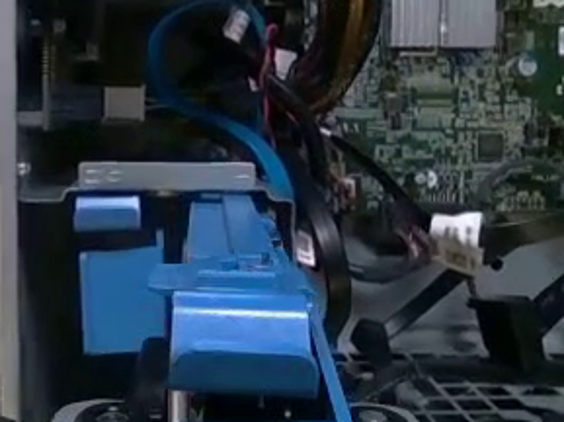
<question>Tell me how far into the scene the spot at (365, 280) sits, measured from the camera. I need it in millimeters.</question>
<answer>343mm</answer>
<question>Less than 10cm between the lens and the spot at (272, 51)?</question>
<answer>no</answer>
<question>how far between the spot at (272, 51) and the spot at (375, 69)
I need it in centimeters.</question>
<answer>9.0cm</answer>
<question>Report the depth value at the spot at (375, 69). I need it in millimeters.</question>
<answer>331mm</answer>
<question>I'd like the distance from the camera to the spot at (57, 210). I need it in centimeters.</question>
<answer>18.9cm</answer>
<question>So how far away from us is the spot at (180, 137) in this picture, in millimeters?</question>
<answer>248mm</answer>
